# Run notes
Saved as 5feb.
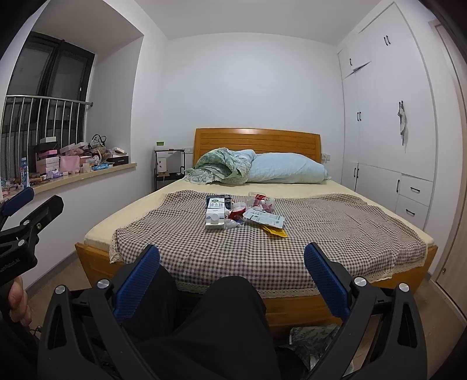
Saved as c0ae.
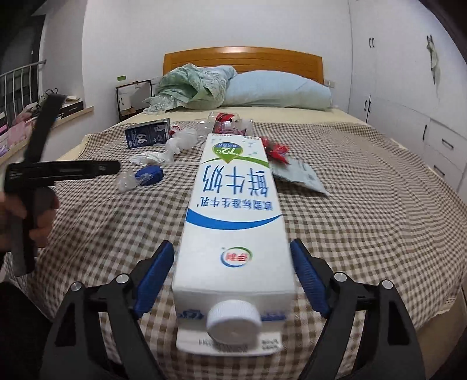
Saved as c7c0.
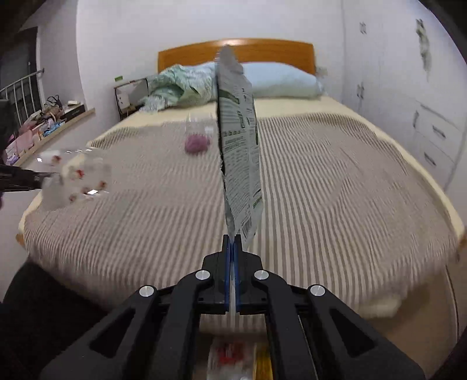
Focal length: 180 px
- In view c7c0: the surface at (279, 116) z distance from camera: 2.7 feet
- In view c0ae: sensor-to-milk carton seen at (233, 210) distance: 0.4 feet
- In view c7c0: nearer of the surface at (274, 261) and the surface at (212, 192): the surface at (274, 261)
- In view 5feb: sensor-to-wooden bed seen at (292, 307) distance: 1.6 feet
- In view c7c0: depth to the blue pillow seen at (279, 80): 3.7 feet
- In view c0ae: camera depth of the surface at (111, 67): 4.2 feet
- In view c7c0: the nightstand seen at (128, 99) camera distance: 5.2 feet
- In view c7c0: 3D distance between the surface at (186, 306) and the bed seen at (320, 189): 1.3 feet
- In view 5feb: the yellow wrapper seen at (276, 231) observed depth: 2.2 feet
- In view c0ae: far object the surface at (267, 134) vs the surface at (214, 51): the surface at (214, 51)
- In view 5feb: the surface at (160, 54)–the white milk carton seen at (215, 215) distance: 8.9 feet
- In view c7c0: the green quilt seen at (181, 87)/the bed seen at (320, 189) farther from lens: the green quilt
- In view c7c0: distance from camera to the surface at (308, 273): 0.8 feet
